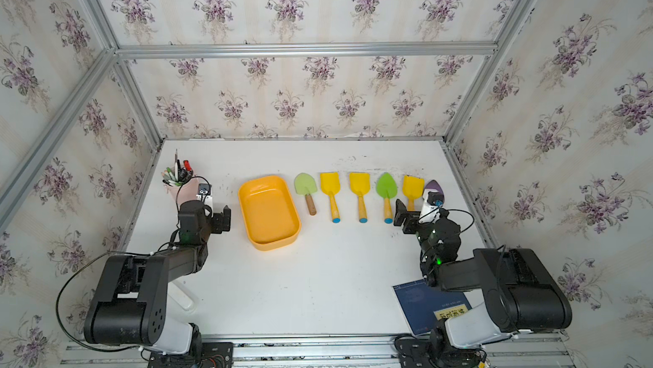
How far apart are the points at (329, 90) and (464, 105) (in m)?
0.510
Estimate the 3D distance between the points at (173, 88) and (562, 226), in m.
1.235
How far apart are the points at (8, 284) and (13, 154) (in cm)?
26.5
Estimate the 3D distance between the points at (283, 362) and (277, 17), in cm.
94.3
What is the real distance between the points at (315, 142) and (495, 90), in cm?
64.9
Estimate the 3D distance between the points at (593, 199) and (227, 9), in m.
1.061
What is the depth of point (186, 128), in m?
1.227
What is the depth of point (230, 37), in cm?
96.0
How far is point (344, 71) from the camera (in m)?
1.070
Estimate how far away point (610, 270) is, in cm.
68.4
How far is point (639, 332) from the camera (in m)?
0.625
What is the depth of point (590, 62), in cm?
72.4
